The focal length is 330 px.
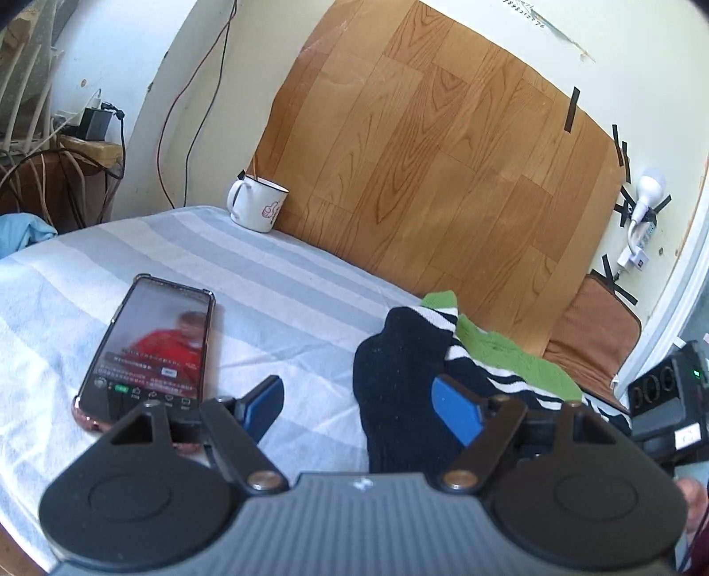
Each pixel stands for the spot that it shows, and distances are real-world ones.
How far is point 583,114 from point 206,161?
817 mm

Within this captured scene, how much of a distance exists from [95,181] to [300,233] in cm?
41.4

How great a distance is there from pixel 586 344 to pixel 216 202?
0.922 m

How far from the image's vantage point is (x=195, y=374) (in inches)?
7.42

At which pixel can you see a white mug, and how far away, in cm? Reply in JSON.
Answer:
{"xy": [257, 204], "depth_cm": 53.0}

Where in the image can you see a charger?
(95, 122)

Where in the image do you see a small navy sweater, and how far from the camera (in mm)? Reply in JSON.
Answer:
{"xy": [401, 377], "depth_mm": 288}

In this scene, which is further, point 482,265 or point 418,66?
point 482,265

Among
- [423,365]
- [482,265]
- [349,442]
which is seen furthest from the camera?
[482,265]

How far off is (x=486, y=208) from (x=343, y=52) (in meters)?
0.410

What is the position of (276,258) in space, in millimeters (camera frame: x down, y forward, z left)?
(-66, 467, 123)

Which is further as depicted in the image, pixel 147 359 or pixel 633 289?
pixel 633 289

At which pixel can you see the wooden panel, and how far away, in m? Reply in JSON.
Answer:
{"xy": [443, 146], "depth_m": 0.557}

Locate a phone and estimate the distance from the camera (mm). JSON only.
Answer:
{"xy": [151, 350], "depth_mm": 183}

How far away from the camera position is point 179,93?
0.464 meters

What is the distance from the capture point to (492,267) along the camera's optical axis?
0.648 meters

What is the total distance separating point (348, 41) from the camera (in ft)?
1.559

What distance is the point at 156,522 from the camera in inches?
1.64

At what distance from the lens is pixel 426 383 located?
0.997 feet

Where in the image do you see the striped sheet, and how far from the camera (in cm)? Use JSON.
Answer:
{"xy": [275, 284], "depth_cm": 38.5}

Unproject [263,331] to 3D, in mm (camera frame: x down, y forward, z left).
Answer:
(24, 281, 86)

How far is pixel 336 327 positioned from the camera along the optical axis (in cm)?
36.0

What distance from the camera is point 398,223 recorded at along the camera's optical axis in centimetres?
61.2
